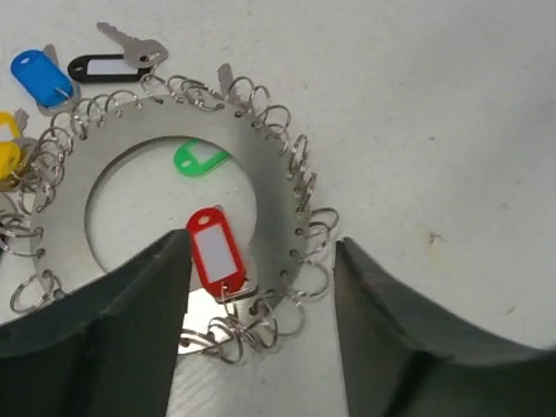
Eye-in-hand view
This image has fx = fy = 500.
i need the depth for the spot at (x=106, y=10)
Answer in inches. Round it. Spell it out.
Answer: twelve inches
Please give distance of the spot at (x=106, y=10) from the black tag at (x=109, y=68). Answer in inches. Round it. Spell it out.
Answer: two inches
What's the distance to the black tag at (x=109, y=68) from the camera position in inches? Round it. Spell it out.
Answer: twelve inches
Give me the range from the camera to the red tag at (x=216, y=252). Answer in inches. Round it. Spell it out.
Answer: ten inches
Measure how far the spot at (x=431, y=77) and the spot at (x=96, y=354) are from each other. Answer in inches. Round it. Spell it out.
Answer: eleven inches
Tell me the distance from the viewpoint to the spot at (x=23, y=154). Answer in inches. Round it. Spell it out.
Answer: ten inches
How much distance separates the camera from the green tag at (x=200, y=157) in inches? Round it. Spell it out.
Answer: eleven inches
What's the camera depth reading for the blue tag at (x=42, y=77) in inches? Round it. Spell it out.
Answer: eleven inches
